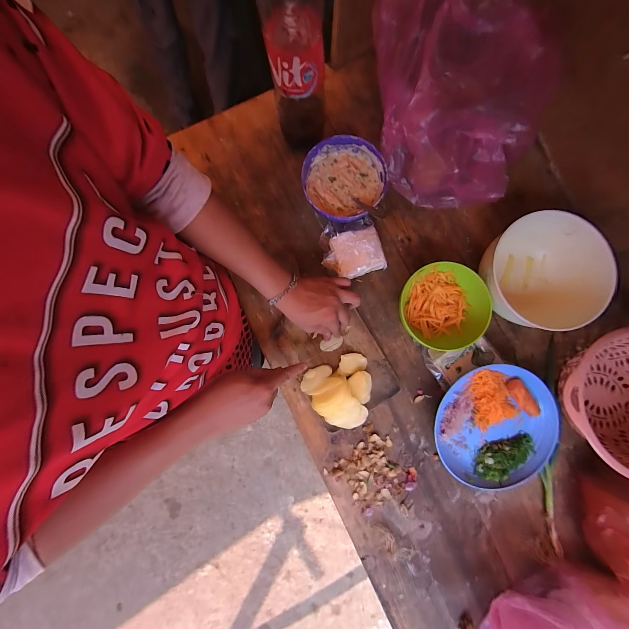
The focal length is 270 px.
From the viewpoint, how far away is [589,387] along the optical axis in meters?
0.50

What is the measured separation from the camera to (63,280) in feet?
0.59

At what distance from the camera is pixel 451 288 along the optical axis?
1.623 ft

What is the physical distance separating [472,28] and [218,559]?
1825mm

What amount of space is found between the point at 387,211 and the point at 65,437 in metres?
0.57

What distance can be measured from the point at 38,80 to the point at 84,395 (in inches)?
8.35

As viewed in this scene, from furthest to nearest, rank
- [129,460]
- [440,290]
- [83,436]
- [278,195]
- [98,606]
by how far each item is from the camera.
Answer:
[98,606]
[278,195]
[440,290]
[129,460]
[83,436]

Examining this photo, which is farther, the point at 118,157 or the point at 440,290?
the point at 440,290

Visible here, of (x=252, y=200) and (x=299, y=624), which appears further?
(x=299, y=624)

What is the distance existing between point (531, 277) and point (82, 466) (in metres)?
0.71

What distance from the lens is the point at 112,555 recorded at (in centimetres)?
118.8

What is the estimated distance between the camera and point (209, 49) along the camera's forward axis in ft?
2.93

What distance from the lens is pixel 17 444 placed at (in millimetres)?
164

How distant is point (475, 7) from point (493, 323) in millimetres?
474

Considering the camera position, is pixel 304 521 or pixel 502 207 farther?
pixel 304 521

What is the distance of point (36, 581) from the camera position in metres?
1.10

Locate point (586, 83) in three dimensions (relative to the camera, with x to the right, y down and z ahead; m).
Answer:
(0.441, -0.375, 0.433)

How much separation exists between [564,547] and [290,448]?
0.99 m

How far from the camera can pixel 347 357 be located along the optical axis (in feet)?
1.65

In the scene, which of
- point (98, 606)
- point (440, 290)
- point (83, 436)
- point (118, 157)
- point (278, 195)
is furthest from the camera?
point (98, 606)

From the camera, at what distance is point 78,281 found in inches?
7.53

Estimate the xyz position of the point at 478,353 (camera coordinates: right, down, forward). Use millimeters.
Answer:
(303, 71, 493)

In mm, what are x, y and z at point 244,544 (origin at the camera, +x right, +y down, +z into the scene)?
(-322, 1058, 1227)
